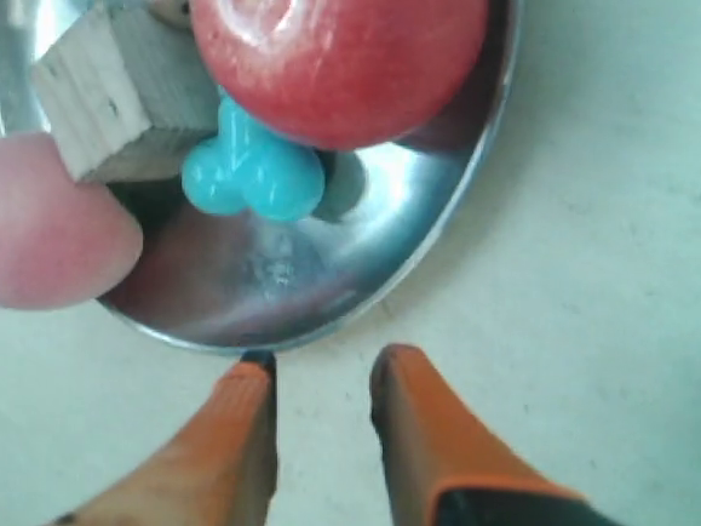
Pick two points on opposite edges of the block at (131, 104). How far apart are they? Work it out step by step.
Actual size ≈ 6.7 cm
Edge pixels: (92, 8), (162, 177)
Size in pixels = √((162 − 92)² + (177 − 8)²) = 183 px
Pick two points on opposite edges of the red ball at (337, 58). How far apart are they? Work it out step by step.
Actual size ≈ 7.5 cm
Edge pixels: (204, 58), (476, 58)
Size in pixels = 476 − 204 = 272 px
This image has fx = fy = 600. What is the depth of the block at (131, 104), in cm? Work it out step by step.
Distance from the camera = focal length × actual size ÷ size in pixels = 600 × 6.7 ÷ 183 = 22.0 cm
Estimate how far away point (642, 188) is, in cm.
17.5
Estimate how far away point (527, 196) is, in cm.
19.3
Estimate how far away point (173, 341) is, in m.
0.258
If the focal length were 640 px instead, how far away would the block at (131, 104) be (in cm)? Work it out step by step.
Distance from the camera = focal length × actual size ÷ size in pixels = 640 × 6.7 ÷ 183 = 23.4 cm
